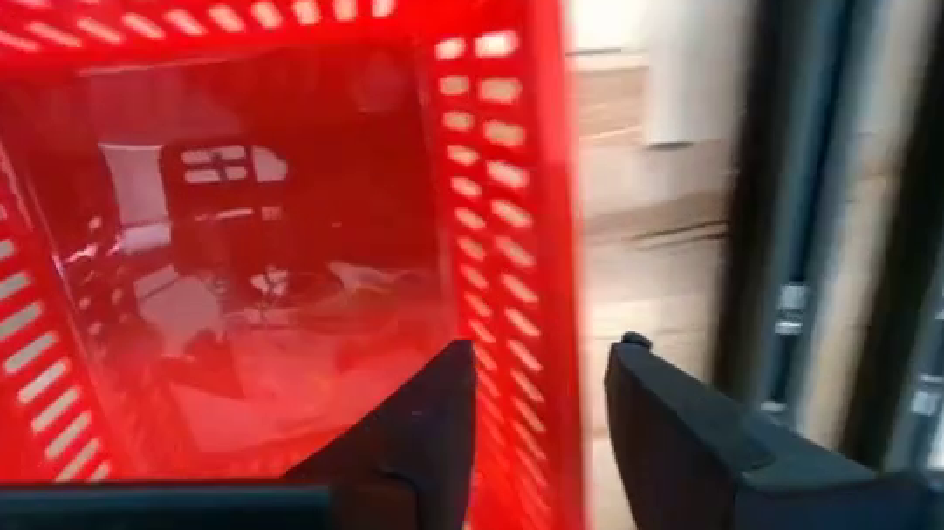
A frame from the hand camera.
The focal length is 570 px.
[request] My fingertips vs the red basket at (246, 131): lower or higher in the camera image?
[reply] The fingertips are lower in the camera image.
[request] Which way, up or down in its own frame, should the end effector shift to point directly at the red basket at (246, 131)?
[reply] Move up.
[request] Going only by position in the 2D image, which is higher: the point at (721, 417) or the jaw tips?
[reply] The jaw tips are higher in the 2D image.
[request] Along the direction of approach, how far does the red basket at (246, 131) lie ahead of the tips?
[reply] Roughly 1.0 inches ahead of the tips.
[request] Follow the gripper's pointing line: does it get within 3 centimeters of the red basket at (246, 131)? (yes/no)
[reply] No
